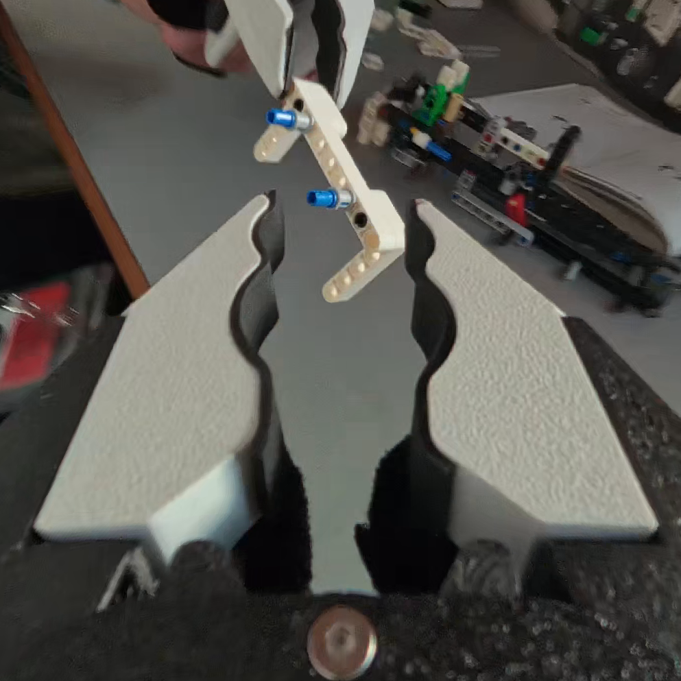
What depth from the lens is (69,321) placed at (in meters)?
0.310

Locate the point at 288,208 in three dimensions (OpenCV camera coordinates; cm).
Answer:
(-2.8, -7.3, 29.0)

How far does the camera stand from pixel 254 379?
3.28 inches

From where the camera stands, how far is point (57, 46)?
320mm

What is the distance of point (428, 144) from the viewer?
1.014 ft

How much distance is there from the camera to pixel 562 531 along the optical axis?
0.216 feet

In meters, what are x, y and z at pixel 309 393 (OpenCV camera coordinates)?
(-0.012, 0.019, 0.228)

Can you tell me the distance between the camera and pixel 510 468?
0.072 meters

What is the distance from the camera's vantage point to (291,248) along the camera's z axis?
0.897ft

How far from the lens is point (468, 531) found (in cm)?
7.4

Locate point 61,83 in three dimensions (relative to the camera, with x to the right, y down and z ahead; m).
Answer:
(-0.160, -0.149, 0.301)

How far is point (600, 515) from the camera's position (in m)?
0.067
